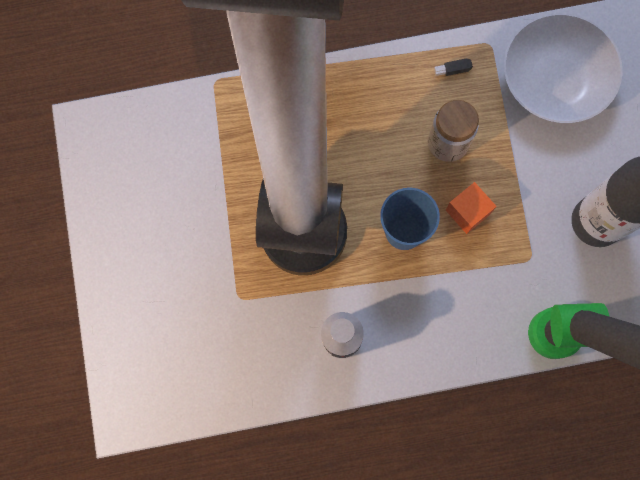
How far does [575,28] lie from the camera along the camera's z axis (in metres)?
1.158

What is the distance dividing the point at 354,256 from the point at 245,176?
19.9 cm

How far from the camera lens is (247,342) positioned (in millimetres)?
1102

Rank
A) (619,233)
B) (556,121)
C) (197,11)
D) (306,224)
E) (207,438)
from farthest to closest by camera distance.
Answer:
(197,11) → (207,438) → (556,121) → (619,233) → (306,224)

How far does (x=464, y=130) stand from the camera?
1052 mm

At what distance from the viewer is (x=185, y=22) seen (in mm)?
1862

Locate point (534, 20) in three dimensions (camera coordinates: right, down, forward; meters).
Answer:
(0.313, -0.320, 1.146)

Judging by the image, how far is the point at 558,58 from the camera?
1171 millimetres

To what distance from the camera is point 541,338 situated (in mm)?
1058

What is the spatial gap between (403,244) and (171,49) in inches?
41.07

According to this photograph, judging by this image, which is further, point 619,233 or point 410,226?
point 410,226

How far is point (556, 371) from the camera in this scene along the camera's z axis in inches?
65.96

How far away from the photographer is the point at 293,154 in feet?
2.450

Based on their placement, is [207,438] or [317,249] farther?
[207,438]

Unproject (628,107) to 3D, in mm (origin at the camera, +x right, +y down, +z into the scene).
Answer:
(454, -195, 1157)

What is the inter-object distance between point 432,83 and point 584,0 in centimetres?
87.8

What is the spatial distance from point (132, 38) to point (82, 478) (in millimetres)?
1001
